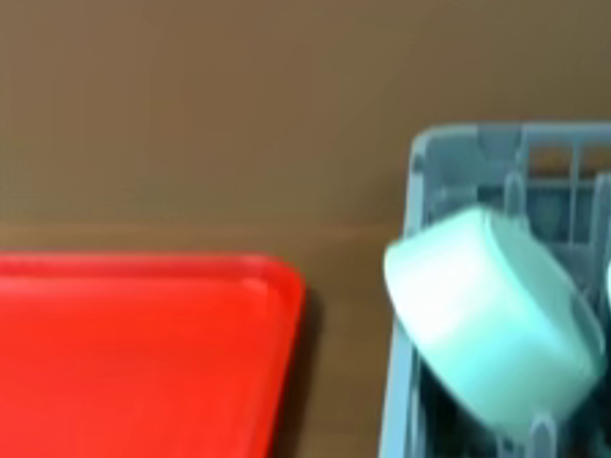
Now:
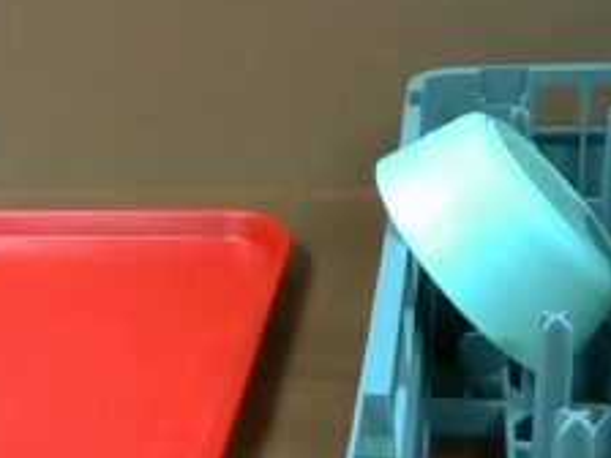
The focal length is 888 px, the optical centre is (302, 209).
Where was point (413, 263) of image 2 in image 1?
[417, 354]
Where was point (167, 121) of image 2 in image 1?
[184, 164]
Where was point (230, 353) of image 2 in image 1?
[252, 406]
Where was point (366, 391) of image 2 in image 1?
out of view
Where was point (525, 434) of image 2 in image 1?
out of view
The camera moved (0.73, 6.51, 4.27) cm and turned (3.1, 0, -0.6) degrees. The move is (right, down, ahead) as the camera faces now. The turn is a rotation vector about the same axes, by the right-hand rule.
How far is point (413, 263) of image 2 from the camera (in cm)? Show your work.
In image 1: (417, 354)
Lens distortion: small
With the camera's turn undone = (417, 354) rotated by (-3.1, 0, 0.6) degrees = (416, 405)
Parallax in y = 405 - 263 = 142 px
Pixels from centre = 405 - 209 = 196 px
Depth = (focal length * move down - pixels from centre * move ahead) / parallax = (888 * 6.51 - 196 * 4.27) / 142 = (5780.88 - 836.92) / 142 = 4943.96 / 142 = 34.8 cm
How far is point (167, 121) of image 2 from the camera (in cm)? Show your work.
In image 1: (184, 164)
Lens distortion: small
With the camera's turn undone = (184, 164) rotated by (-3.1, 0, 0.6) degrees = (184, 211)
Parallax in y = 211 - 121 = 90 px
Pixels from centre = 211 - 209 = 2 px
Depth = (focal length * move down - pixels from centre * move ahead) / parallax = (888 * 6.51 - 2 * 4.27) / 90 = (5780.88 - 8.54) / 90 = 5772.34 / 90 = 64.1 cm
